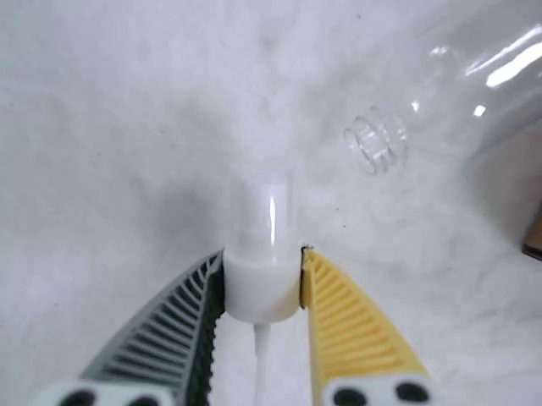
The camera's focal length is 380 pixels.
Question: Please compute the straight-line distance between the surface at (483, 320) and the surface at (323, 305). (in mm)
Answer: 94 millimeters

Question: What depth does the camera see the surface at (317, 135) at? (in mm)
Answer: 149 millimeters

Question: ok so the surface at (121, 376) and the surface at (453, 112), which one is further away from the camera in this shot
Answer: the surface at (453, 112)

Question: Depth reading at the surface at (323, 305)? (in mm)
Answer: 104 millimeters

